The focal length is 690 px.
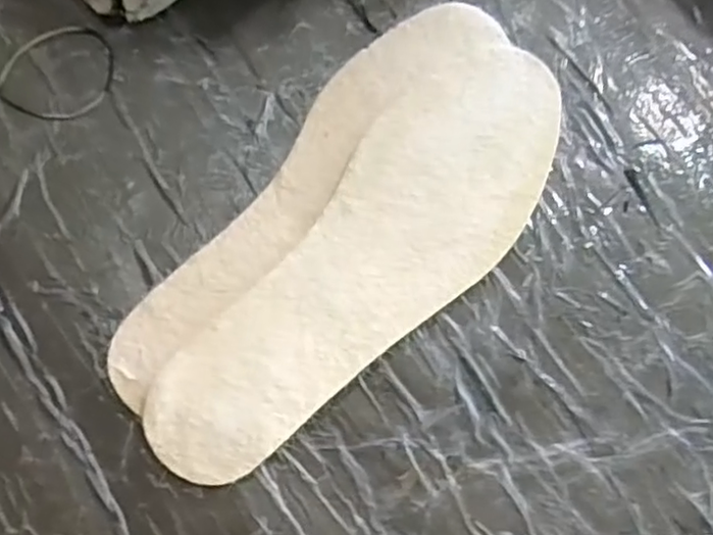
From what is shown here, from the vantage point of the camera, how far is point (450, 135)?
36.3 centimetres

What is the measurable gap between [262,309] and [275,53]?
151 mm

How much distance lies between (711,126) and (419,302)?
19.4cm

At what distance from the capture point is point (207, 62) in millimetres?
387

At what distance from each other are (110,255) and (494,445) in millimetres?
218

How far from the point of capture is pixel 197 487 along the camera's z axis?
32.9cm

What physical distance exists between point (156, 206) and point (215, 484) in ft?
0.480

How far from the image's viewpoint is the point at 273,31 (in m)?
0.394

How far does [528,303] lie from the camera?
0.356m

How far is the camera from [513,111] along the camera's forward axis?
367 mm

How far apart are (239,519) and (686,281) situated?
257 mm

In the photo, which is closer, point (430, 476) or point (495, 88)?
point (430, 476)

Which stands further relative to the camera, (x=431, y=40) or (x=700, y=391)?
(x=431, y=40)

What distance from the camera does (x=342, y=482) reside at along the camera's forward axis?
1.090 feet

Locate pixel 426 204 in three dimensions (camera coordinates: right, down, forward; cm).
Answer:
(3.6, -3.3, 35.6)

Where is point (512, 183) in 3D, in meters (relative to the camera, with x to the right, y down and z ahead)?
(0.082, -0.044, 0.361)

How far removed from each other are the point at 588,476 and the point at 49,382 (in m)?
0.268

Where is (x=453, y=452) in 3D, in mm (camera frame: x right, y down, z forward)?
(47, 90, 335)

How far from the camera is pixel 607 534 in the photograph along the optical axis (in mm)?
325

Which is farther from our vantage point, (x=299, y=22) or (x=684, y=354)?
(x=299, y=22)

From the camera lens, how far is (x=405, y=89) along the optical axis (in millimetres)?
370
